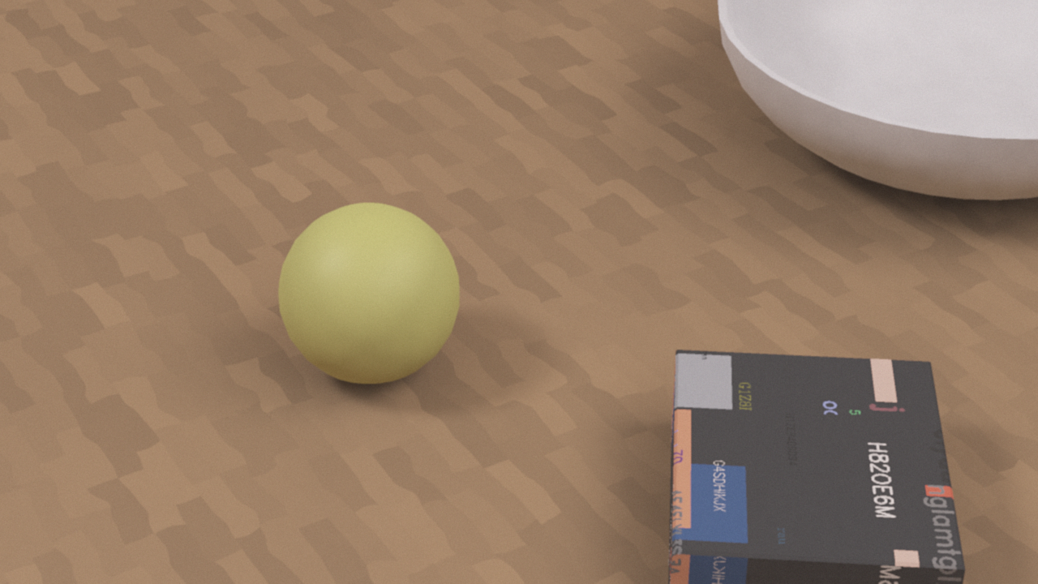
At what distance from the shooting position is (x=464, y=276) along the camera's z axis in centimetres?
67.1

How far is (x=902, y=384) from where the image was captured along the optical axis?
0.57 m

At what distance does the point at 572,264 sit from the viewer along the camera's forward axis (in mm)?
678

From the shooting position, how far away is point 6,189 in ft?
2.36

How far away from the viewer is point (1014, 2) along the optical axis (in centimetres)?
79.7

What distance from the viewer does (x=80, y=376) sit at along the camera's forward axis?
62.2cm

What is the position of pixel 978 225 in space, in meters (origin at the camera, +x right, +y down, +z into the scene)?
(0.165, -0.024, 0.699)

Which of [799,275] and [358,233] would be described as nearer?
[358,233]

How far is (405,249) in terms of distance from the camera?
0.59 m

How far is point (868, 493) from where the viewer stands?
1.744 ft

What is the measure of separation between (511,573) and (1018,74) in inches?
13.92

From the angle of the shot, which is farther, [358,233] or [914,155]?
[914,155]

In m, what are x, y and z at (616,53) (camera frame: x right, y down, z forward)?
(0.041, -0.099, 0.810)

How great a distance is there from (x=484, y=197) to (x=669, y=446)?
15.7 cm

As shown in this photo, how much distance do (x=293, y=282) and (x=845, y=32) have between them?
0.30 metres

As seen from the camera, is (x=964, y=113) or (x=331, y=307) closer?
(x=331, y=307)

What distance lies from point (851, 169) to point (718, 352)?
13.6 centimetres
